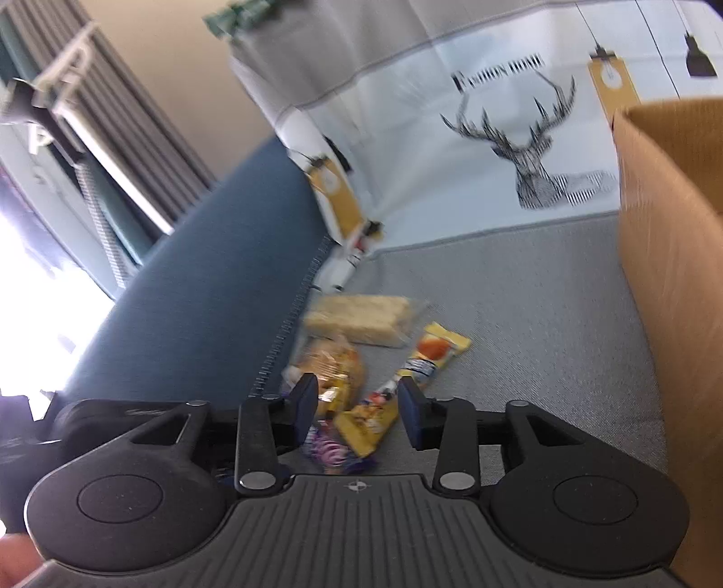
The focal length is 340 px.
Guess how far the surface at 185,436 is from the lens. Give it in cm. Its depth is about 7.0 cm.
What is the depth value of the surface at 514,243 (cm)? The surface at 514,243 sits about 30.1 cm away.
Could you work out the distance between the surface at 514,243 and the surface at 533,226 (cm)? Roughly 3.1 cm in a straight line.
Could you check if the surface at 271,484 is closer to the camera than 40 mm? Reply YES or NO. NO.
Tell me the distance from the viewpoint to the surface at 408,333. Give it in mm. 293 mm or so.
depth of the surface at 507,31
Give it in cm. That's 29.4 cm.
